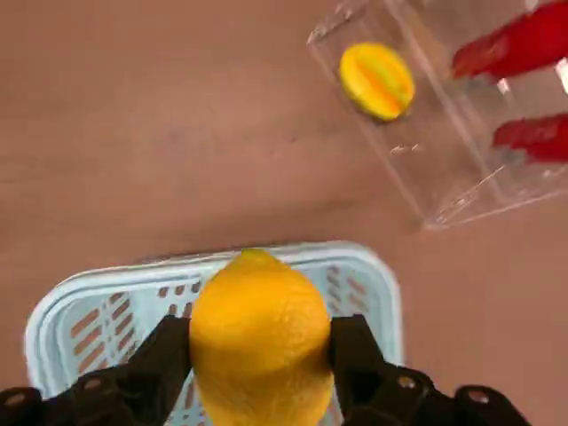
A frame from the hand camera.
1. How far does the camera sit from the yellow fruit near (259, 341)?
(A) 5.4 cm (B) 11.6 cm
B
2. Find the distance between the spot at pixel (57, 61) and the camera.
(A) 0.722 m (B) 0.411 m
B
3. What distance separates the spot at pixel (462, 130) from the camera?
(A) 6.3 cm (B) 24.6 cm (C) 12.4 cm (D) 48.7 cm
D
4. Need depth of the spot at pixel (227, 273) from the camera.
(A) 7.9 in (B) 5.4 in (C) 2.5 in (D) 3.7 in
B
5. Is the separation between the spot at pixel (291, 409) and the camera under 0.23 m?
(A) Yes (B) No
A
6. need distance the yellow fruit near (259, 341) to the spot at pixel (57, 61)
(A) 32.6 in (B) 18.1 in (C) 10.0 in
B
